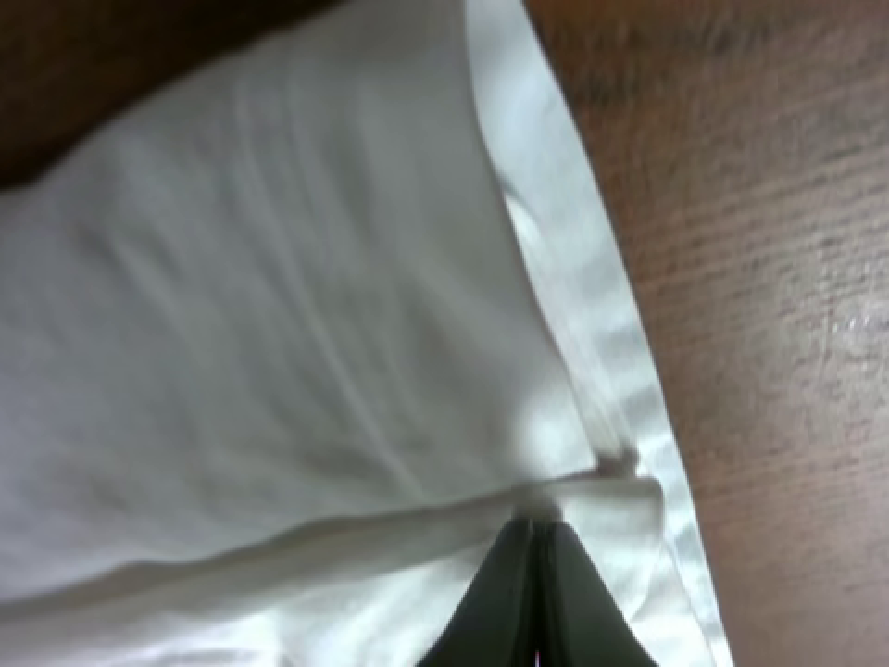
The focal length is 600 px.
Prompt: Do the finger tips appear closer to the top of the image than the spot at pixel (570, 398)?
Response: No.

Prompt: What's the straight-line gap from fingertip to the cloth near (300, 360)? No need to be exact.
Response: It measures 2 in.

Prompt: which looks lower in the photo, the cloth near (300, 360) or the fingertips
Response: In the photo, the fingertips appear lower than the cloth near (300, 360).

